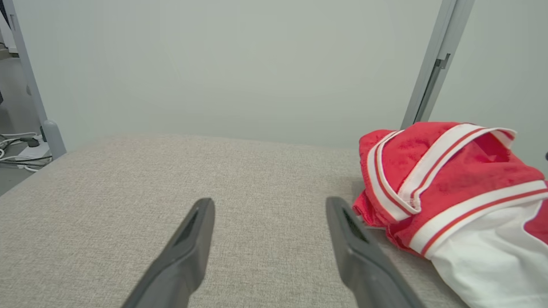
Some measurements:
> From where this photo was taken, how far away is the spot at pixel (182, 66)?
a. 0.186 m
b. 0.706 m
c. 0.362 m
b.
> How long would a straight line from the spot at pixel (268, 157) to the garment near (460, 196) be?
a. 0.253 m
b. 0.405 m
c. 0.649 m
a.
> Can you tell how far the garment near (460, 196) is from the camera?
a. 0.217 m
b. 2.011 m
c. 0.957 m
d. 0.455 m
a.
